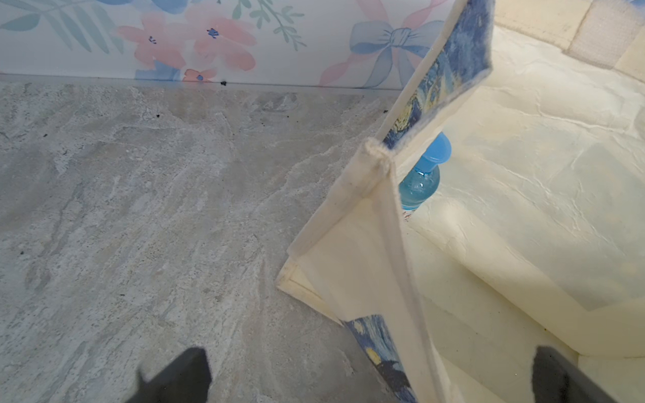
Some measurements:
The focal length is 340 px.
Operator: Depth to the surface at [79, 225], please. [inches] Answer in JSON.
Robot: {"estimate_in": 14.3}
Operator: Does the surface at [546, 22] or the surface at [456, 293] sit farther from the camera? Answer in JSON.
Robot: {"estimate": "surface at [456, 293]"}
Operator: How far is the surface at [619, 341] located from the surface at [546, 22], in inches? Answer in JSON.
Robot: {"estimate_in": 12.9}
